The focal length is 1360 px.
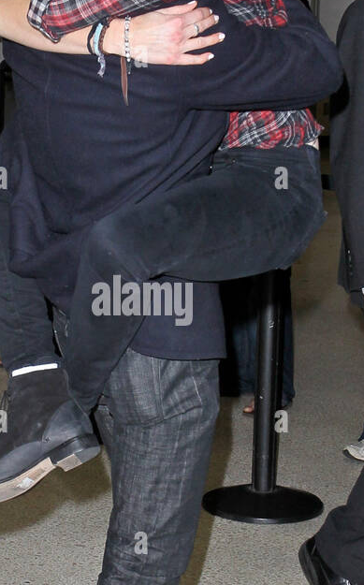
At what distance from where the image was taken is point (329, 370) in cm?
561

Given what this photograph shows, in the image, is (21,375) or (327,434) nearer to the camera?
(21,375)

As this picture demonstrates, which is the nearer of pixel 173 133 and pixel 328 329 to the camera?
pixel 173 133

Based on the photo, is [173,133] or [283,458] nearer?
[173,133]

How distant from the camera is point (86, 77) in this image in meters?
1.81

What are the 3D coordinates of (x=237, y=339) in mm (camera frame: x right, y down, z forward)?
(197, 167, 4860)

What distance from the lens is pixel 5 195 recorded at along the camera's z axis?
2129 mm

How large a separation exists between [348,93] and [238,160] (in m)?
1.04

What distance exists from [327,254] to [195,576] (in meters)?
5.14

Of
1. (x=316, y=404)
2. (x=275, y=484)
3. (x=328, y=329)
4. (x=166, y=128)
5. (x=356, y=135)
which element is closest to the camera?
(x=166, y=128)

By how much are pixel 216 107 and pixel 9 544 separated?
2033 millimetres

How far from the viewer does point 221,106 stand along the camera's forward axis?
5.96ft

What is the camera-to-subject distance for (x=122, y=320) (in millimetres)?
1876

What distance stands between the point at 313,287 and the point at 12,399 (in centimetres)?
534

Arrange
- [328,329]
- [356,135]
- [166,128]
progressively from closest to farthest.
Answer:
[166,128] → [356,135] → [328,329]

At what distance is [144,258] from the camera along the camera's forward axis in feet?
5.85

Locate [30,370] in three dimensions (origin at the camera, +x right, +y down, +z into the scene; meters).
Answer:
(-0.23, 0.12, 2.09)

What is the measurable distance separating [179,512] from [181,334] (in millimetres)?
288

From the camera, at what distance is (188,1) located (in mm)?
1774

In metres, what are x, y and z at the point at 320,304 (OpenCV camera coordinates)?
(0.70, 0.06, 6.93)

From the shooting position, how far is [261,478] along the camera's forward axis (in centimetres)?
399

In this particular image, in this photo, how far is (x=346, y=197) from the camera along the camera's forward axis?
2924 mm

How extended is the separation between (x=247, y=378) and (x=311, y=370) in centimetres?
62
